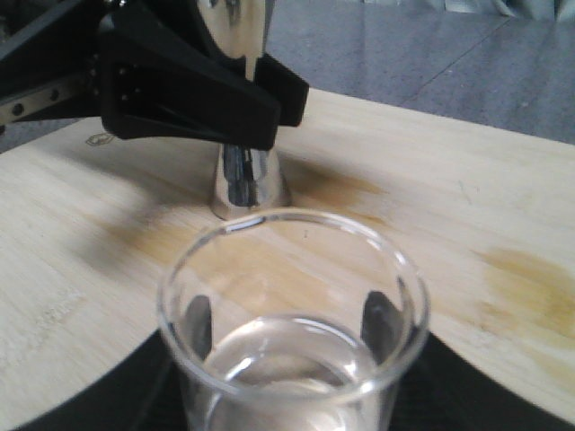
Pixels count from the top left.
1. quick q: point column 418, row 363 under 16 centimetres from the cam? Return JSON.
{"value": true}
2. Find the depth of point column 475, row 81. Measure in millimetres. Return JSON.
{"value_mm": 371}
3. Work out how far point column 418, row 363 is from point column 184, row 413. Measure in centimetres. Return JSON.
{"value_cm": 4.2}
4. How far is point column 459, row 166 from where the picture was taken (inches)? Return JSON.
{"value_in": 9.1}
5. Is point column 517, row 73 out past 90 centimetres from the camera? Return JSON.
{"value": false}
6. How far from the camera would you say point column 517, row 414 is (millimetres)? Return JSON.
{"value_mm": 64}
